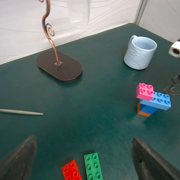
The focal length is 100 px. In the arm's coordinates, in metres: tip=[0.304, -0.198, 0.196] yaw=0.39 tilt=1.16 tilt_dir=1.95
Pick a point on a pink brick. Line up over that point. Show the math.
Pink brick: pixel (145, 91)
Going straight down, the gripper lands at: (83, 163)
Error right in the picture ~ 0.145 m
Error up in the picture ~ 0.121 m
Picture right, in the arm's axes = (cos(yaw), sin(yaw)) = (cos(0.39), sin(0.39)) = (0.925, 0.380)
Picture up, in the arm's axes = (-sin(yaw), cos(yaw)) = (-0.380, 0.925)
Move = error right * picture right + error up * picture up = 0.145 * (0.925, 0.380) + 0.121 * (-0.380, 0.925) = (0.088, 0.167) m
New position = tip + move = (0.304, -0.198) + (0.088, 0.167) = (0.392, -0.031) m
Length of the move = sqrt(0.088**2 + 0.167**2) = 0.189 m
Already lined up (within 0.02 m)? 0.189 >= 0.02, so no
